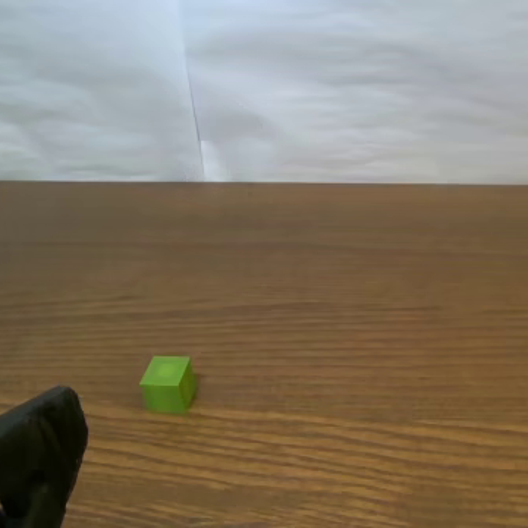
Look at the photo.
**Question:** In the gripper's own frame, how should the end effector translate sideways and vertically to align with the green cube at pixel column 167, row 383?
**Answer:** Go 0.099 meters left and 0.138 meters down.

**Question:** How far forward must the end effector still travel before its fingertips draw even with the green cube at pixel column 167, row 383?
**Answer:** The green cube at pixel column 167, row 383: 0.162 meters.

